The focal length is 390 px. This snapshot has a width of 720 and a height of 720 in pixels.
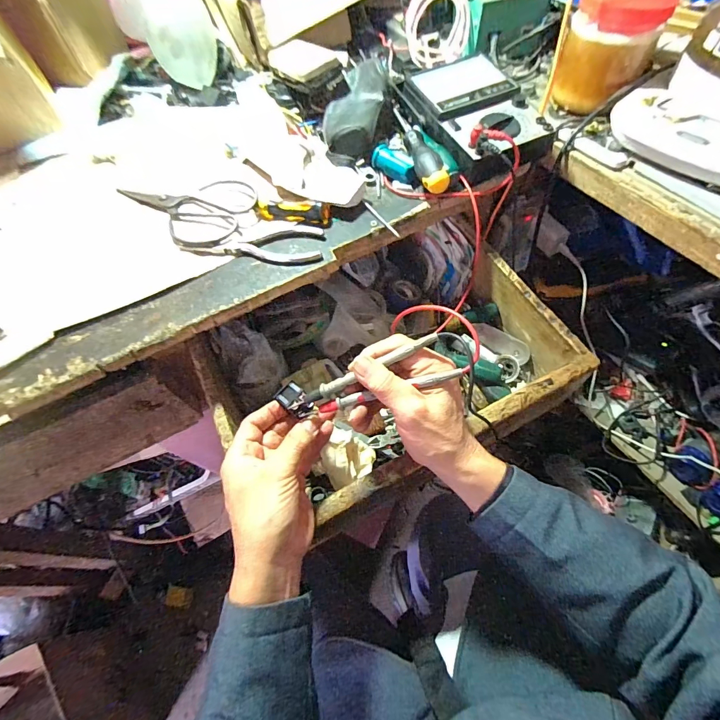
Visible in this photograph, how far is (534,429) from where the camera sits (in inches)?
33.31

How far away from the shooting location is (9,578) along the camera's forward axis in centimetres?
83.0

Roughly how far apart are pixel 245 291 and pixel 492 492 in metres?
0.297

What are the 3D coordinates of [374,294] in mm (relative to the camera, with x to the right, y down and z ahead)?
(20, -93, 548)

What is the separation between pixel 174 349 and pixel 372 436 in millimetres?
265

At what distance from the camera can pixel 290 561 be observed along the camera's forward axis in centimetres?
31.4

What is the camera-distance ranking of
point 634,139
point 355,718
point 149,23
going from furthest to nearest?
1. point 149,23
2. point 355,718
3. point 634,139

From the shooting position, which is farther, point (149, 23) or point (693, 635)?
point (149, 23)

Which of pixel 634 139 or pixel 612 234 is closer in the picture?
pixel 634 139

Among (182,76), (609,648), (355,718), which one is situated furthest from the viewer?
(182,76)

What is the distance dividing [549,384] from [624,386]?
40.0 centimetres

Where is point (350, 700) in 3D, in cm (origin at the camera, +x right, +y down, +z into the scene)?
(-1.1, 39.2, 45.5)

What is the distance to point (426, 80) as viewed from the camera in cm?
48.7

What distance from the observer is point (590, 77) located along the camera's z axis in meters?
0.433

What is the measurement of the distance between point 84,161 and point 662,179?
70.5 cm

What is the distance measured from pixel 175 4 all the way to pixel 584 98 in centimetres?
57.6

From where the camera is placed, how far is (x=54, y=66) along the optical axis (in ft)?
1.849

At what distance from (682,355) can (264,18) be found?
0.817 metres

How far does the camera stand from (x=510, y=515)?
322 mm

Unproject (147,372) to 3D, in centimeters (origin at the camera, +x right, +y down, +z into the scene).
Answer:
(-24.5, 1.5, 45.1)

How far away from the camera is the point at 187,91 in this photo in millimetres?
567

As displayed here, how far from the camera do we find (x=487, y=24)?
20.11 inches

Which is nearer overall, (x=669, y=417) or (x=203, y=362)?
(x=203, y=362)
